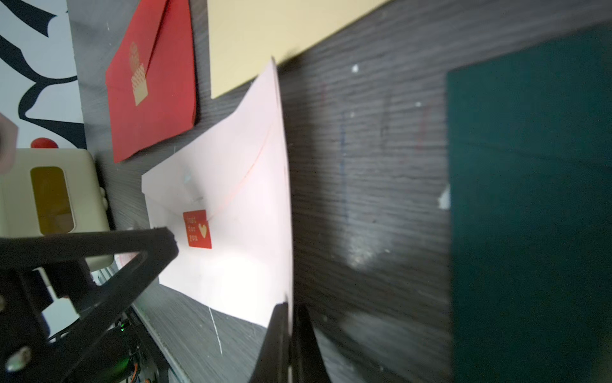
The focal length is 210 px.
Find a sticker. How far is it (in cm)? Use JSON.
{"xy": [196, 224], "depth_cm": 15.4}
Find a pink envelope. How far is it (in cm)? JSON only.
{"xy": [215, 192], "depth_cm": 13.0}
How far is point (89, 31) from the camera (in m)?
0.309
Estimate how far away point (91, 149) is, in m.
0.410
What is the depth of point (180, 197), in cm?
16.5
